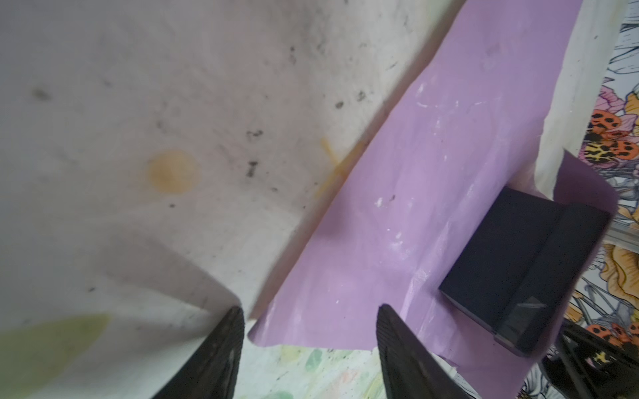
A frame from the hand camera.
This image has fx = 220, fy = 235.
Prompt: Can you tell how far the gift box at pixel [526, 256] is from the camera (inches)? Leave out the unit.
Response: 7.8

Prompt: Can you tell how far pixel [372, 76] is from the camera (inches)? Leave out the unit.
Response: 3.6

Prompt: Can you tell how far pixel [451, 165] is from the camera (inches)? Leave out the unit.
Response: 6.0

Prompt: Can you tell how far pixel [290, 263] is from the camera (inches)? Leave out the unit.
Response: 4.1

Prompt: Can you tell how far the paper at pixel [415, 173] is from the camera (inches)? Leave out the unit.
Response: 5.1

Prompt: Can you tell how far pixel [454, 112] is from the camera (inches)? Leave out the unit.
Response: 5.1

